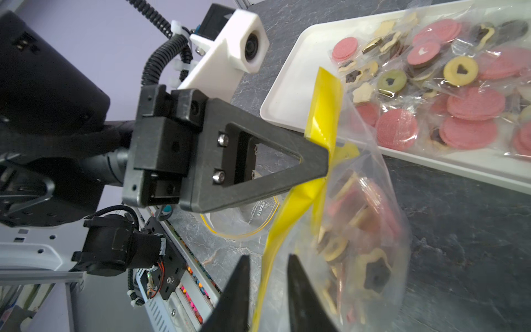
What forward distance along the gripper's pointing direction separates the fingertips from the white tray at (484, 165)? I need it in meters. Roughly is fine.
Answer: approx. 0.11 m
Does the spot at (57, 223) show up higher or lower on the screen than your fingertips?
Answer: higher
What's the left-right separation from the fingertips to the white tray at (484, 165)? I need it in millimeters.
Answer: 224 mm right
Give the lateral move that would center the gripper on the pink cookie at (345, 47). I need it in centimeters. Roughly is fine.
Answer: 14 cm right
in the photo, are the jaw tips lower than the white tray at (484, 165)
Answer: yes
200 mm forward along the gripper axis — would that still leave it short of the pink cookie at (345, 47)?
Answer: yes
